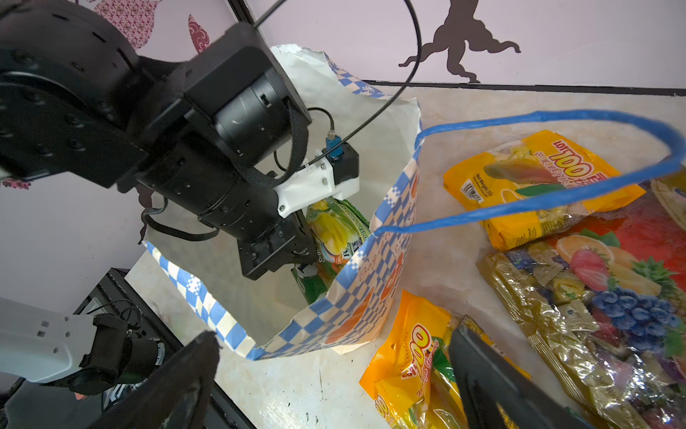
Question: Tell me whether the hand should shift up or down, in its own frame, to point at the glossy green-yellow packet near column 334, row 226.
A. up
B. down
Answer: B. down

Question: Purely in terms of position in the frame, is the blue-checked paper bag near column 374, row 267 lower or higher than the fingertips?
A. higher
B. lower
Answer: A. higher

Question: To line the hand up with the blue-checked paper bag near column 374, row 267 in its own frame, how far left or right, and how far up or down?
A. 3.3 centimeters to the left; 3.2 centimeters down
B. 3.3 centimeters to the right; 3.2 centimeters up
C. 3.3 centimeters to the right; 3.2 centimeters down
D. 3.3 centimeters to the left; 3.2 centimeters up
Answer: C. 3.3 centimeters to the right; 3.2 centimeters down

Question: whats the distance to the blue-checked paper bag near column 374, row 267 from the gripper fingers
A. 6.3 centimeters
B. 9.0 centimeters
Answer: B. 9.0 centimeters

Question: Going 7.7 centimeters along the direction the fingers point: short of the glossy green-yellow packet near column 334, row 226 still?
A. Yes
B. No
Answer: A. Yes

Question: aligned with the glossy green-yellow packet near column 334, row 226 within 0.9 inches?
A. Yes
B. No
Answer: B. No

